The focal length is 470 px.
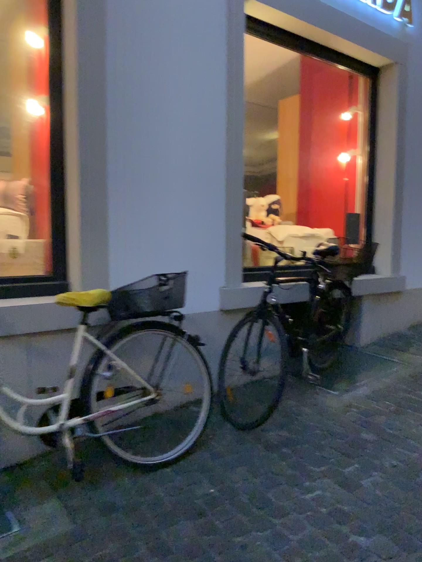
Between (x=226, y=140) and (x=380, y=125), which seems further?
(x=380, y=125)

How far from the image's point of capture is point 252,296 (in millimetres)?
3219

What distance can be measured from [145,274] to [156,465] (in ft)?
3.43

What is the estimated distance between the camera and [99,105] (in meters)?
2.52

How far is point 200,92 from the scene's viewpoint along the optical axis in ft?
9.59

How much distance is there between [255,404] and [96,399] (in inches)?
42.5

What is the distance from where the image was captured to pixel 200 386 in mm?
2973

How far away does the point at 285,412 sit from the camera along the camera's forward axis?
112 inches

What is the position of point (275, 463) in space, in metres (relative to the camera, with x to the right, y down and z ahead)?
(0.32, 0.93, 2.31)

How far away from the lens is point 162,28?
2.70m

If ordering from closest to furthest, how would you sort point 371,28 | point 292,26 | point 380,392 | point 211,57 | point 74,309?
point 74,309
point 211,57
point 380,392
point 292,26
point 371,28

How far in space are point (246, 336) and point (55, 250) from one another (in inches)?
53.4

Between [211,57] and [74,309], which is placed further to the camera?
[211,57]

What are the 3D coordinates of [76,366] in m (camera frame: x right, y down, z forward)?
(-0.71, 0.49, 2.49)

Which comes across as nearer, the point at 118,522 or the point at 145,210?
the point at 118,522

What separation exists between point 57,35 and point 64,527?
93.0 inches

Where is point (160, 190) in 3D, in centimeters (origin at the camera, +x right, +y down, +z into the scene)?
(-30, -50, 280)

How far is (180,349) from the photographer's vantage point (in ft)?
9.68

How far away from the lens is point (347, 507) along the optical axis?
77.7 inches

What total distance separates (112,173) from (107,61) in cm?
59

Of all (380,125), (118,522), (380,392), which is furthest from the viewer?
(380,125)

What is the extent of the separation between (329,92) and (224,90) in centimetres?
215

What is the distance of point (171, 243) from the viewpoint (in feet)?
9.41
